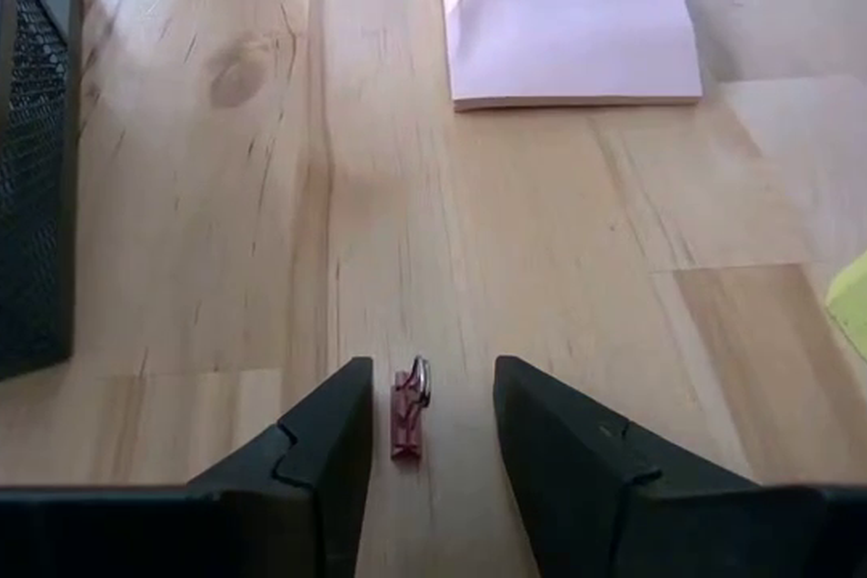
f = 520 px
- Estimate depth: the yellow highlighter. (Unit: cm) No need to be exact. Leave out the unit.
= 11
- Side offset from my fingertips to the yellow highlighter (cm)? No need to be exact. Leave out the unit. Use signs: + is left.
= -9
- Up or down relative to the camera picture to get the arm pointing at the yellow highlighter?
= up
